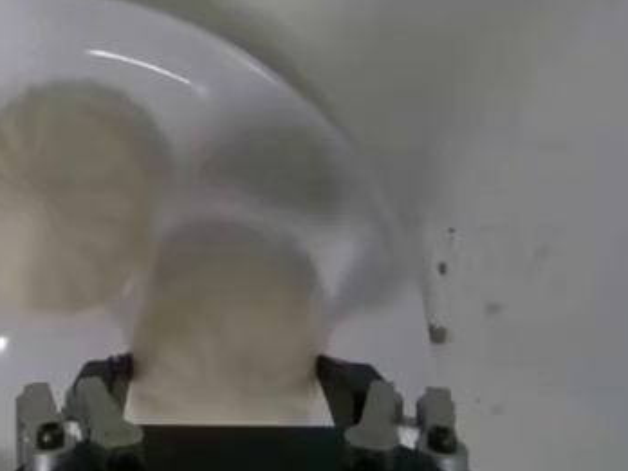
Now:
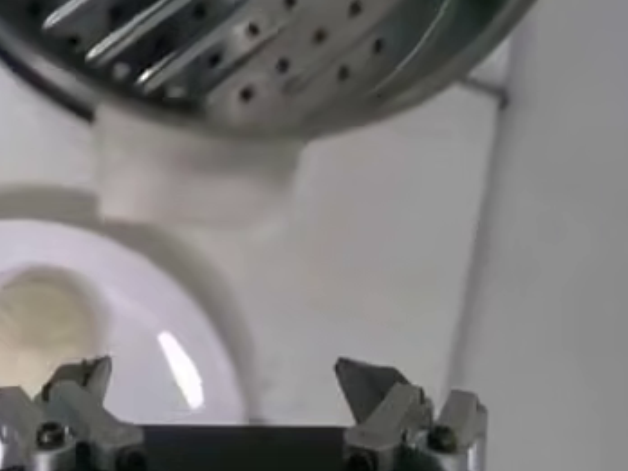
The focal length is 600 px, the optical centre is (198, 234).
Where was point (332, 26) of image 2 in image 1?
out of view
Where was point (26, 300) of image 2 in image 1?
[37, 140]
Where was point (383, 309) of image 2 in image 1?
[626, 130]
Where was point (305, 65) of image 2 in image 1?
out of view
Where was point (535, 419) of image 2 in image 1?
out of view
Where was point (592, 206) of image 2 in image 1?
out of view
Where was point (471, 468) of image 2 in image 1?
on the gripper
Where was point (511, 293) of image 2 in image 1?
out of view
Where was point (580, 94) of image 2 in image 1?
out of view
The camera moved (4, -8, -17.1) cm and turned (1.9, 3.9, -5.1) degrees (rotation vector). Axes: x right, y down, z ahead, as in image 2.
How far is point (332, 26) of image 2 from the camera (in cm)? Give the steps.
In image 1: out of view, so can't triangulate
Depth by eye ≈ 30.0 cm
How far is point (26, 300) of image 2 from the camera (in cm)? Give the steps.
In image 1: (37, 140)
Lens distortion: small
Without the rotation = (37, 140) rotated by (-1.9, -3.9, 5.1) degrees = (2, 143)
Parallax in y = 143 − 300 = -157 px
Pixels from centre = 143 − 234 = -91 px
Depth = (focal length × move down − pixels from centre × move ahead) / parallax = (600 × (-8) − (-91) × (-17.1)) / (-157) = (-4800 − 1556.1) / (-157) = -6356.1 / (-157) = 40.5 cm
